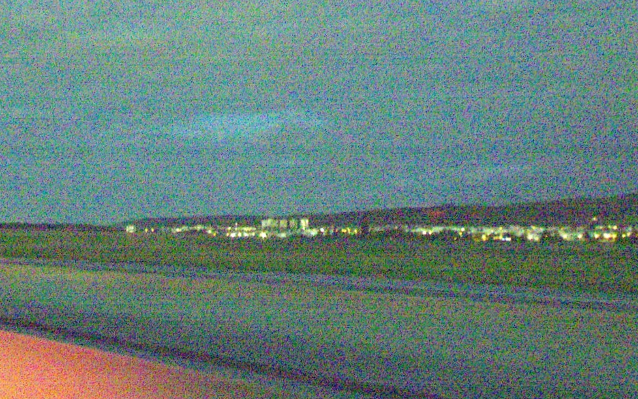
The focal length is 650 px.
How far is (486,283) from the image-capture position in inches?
850

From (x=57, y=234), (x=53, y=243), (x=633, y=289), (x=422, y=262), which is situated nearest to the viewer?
(x=633, y=289)

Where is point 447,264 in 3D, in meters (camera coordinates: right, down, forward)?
(4.89, 2.47, 26.14)

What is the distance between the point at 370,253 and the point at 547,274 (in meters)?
10.0

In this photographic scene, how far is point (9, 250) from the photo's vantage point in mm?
39501

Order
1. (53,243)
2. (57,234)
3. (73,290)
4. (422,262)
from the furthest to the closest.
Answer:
(57,234), (53,243), (422,262), (73,290)

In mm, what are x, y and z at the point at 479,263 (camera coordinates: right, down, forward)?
(5797, 2285, 24862)

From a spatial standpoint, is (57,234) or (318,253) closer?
(318,253)

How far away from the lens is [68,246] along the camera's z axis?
38055 mm

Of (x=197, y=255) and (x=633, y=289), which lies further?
(x=197, y=255)

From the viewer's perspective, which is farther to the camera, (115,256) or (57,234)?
(57,234)

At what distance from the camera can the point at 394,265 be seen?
27.2 meters

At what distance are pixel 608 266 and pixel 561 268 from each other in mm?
1947

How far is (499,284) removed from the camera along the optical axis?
2124cm

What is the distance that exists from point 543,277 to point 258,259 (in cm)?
1239

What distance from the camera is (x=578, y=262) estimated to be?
907 inches

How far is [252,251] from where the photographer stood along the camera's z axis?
33.9 meters

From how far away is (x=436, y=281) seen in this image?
22.6 m

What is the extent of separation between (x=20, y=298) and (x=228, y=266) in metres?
19.9

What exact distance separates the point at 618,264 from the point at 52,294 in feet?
69.6

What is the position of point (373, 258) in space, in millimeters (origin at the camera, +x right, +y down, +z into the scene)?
(2149, 2348, 27060)

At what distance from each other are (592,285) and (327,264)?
11.0 metres

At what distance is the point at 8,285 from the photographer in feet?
30.4
